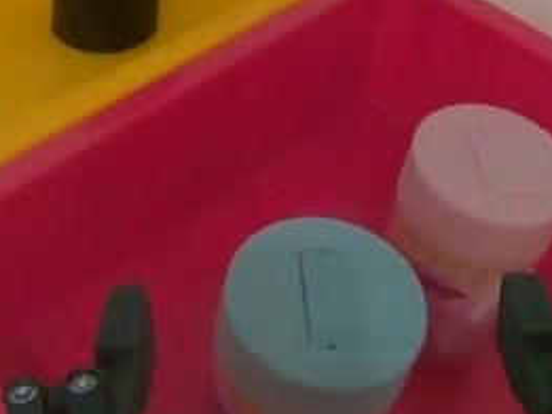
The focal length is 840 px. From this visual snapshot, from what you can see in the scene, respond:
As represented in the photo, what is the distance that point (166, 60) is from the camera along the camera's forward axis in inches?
10.84

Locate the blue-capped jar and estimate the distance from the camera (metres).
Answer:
[320,336], 0.196 metres

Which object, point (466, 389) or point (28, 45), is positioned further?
point (28, 45)

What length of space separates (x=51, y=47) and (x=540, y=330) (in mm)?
277

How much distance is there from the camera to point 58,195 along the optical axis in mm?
248

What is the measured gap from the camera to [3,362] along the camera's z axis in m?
0.269

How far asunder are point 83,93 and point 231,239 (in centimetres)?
8.6

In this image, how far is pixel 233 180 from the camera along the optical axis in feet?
1.073

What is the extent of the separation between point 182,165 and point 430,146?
91 mm

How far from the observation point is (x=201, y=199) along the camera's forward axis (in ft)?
1.038

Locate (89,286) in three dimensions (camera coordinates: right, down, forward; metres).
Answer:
(-0.063, 0.026, 0.289)

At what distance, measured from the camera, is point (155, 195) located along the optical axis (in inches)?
11.41

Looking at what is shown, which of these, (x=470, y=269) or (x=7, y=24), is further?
(x=7, y=24)

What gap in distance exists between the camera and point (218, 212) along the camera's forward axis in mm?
324

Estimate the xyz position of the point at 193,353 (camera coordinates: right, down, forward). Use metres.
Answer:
(-0.027, 0.048, 0.282)

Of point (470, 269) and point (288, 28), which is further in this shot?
point (288, 28)

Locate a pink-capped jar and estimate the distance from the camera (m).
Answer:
[485,214], 0.232 m

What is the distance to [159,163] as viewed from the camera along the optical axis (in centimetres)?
28.1

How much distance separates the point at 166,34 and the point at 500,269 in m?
0.208
